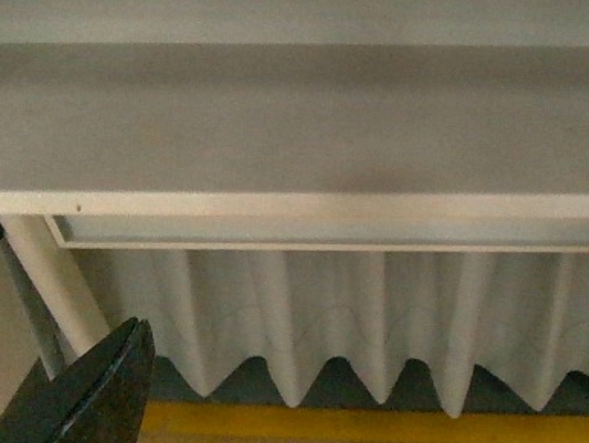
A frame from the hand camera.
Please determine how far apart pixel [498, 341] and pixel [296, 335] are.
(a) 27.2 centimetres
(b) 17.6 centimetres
(a)
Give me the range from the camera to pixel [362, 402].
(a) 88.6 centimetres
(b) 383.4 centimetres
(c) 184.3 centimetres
(a)
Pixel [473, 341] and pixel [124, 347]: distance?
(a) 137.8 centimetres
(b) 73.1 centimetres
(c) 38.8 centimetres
(b)
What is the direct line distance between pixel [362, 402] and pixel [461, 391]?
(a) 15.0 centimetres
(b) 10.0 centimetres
(a)
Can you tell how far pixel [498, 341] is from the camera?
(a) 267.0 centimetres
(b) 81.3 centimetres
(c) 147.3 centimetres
(b)
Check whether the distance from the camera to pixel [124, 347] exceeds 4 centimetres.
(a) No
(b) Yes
(b)
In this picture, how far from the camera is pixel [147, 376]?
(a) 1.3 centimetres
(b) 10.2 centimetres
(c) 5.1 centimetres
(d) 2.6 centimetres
(b)
